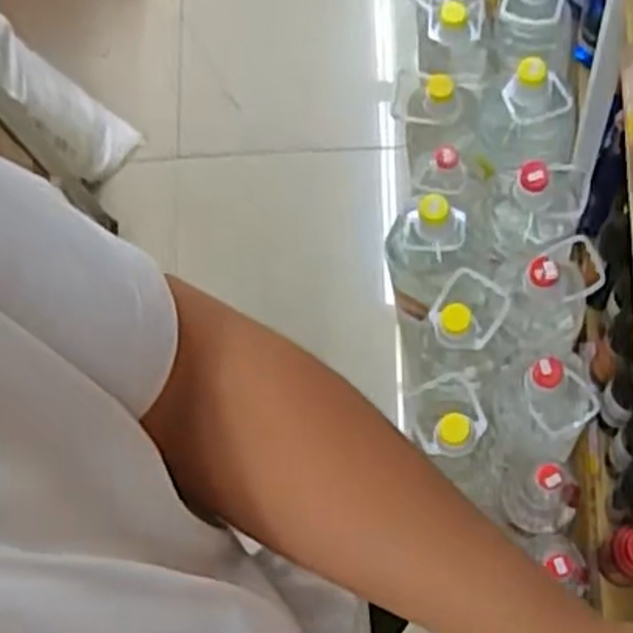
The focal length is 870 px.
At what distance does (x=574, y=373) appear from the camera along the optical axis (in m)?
1.20

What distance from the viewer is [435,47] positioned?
1562 mm

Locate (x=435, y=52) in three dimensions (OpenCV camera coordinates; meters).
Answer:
(0.211, -0.443, 1.564)

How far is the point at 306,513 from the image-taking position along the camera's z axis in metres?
0.40

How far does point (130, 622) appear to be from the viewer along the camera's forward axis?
287 millimetres

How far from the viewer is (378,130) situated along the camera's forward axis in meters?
1.74

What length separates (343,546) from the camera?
1.306ft

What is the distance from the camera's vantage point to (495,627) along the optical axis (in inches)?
15.06

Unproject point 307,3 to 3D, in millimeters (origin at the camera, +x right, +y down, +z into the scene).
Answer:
(-6, -666, 2056)

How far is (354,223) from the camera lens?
1726mm

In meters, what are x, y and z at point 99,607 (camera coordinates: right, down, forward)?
(-0.068, 0.092, 0.274)

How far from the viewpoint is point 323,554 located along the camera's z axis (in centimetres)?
40.2
